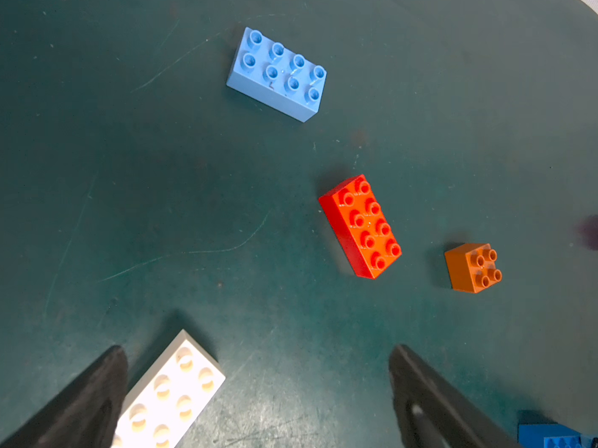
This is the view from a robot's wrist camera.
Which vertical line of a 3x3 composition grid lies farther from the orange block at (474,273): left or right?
Left

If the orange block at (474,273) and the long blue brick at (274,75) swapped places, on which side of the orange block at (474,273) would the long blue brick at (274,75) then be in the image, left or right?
Right

